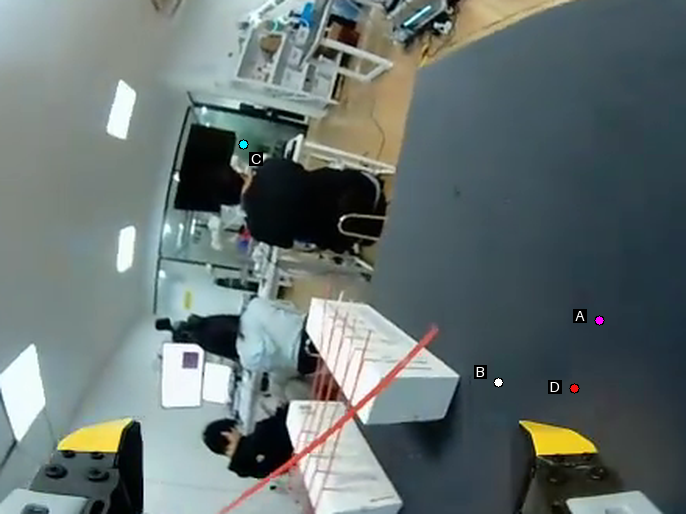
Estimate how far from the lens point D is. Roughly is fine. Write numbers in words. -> twenty-one centimetres
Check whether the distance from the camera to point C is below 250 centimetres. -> no
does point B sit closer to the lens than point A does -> no
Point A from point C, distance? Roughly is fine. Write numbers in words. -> six hundred twenty-five centimetres
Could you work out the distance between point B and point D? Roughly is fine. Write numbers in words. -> nine centimetres
